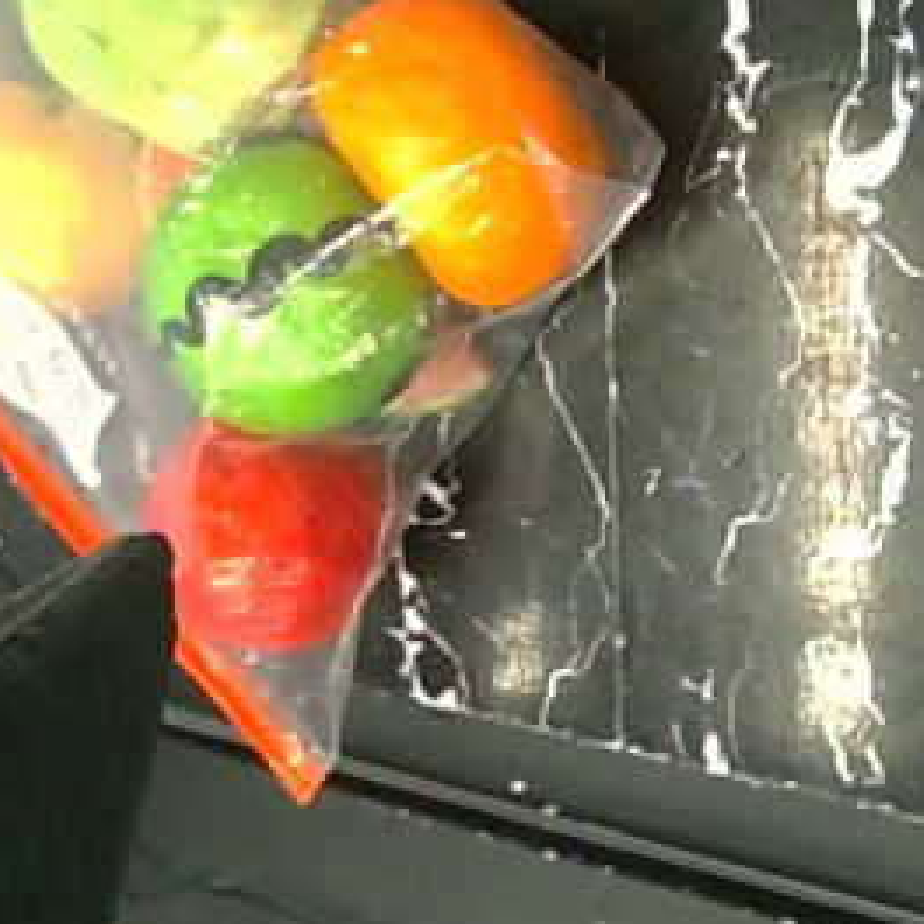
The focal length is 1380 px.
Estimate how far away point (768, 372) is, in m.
0.381
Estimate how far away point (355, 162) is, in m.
0.347
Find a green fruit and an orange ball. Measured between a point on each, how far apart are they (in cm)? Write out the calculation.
Green fruit: pixel (288, 316), depth ≈ 34.8 cm
Orange ball: pixel (446, 106), depth ≈ 33.4 cm
Gap across the image ≈ 6.5 cm
Depth gap = 34.8 - 33.4 = 1.4 cm
Straight-line distance = sqrt(gap across the image^2 + depth gap^2) = sqrt(6.5^2 + 1.4^2) = 6.6 cm
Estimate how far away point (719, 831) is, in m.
0.425
